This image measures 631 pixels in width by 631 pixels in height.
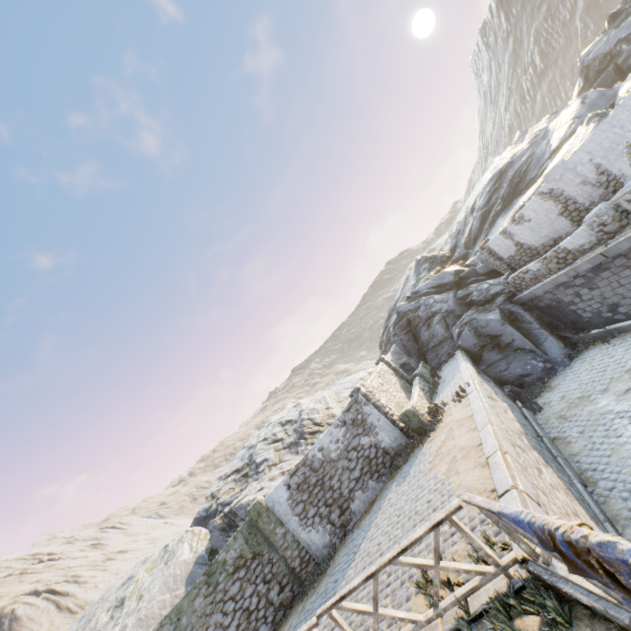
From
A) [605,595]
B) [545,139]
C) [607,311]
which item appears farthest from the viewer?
[545,139]

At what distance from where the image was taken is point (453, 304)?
1912cm

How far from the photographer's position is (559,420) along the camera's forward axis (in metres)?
12.1

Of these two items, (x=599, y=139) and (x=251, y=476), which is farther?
(x=251, y=476)

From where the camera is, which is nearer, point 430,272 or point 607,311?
point 607,311

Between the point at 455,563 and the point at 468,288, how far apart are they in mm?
17468

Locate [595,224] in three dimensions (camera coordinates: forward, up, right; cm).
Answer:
(1100, 318, 978)

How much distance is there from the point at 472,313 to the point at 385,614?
1602 centimetres

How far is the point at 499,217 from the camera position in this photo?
79.8 ft

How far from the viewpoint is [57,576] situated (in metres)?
36.2

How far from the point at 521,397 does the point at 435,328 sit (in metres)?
5.99

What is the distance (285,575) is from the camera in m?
11.0

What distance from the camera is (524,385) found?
52.5ft

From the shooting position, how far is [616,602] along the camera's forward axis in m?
3.05

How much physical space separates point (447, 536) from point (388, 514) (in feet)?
12.1

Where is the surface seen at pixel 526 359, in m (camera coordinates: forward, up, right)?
(15.84, -2.20, 10.62)

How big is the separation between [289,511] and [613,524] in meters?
9.41

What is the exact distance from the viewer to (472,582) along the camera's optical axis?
4625 millimetres

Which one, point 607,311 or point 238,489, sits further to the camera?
point 238,489

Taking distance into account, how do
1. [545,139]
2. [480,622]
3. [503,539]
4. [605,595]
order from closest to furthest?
1. [605,595]
2. [480,622]
3. [503,539]
4. [545,139]

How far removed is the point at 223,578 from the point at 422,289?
62.4ft

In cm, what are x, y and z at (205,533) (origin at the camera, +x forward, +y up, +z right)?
(1617, -1119, -563)

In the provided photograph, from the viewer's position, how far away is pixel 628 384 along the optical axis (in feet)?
34.6
